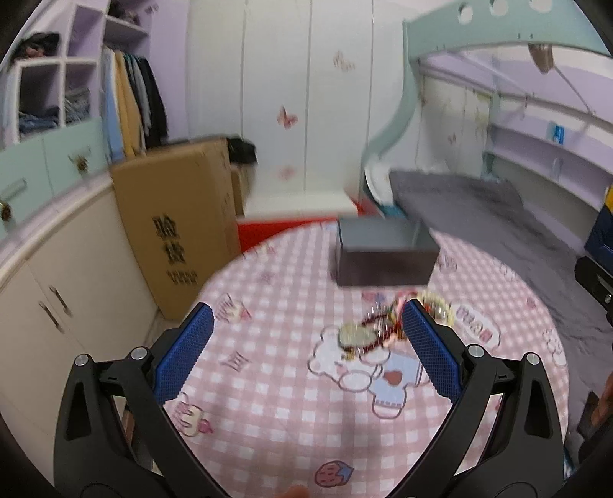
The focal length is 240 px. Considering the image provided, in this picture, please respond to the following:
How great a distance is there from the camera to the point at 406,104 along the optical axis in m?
1.270

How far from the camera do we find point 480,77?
113.0 centimetres

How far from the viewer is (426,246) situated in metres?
0.293

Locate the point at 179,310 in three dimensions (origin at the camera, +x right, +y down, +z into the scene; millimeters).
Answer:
(-645, 375, 1023)

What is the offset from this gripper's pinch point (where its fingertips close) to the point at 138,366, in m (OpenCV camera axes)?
(-0.056, 0.008, -0.076)

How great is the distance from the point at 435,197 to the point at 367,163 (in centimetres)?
50.0

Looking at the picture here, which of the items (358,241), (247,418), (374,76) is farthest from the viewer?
(374,76)

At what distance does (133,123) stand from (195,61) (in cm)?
58.8

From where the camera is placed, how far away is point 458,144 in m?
1.442

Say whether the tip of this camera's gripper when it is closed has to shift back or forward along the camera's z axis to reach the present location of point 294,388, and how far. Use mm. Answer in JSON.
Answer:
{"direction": "forward", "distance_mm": 63}

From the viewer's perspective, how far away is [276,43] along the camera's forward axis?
103.7cm

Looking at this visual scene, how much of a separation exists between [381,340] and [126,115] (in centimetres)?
120.4

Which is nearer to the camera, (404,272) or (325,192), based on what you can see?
(404,272)

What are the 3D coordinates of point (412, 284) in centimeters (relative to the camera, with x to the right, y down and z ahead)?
(15.1, 7.0, 31.7)

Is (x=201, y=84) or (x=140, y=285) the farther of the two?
(x=201, y=84)

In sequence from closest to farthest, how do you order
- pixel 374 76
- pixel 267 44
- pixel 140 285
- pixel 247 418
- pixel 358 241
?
pixel 247 418
pixel 358 241
pixel 140 285
pixel 267 44
pixel 374 76

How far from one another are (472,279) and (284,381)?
330 mm

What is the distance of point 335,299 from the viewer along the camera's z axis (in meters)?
0.303

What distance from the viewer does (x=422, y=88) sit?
1.234 m

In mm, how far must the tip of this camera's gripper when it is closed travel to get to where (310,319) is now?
157

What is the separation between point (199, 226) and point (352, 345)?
751 mm

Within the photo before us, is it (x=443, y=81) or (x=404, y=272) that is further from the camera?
(x=443, y=81)

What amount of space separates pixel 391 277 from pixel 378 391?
163mm

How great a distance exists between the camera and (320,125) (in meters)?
1.338

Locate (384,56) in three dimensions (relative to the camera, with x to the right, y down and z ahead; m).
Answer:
(0.480, -1.135, 1.119)

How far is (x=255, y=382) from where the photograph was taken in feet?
0.645

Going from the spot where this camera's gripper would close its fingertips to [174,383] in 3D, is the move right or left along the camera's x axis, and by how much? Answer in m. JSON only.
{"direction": "left", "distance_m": 0.048}
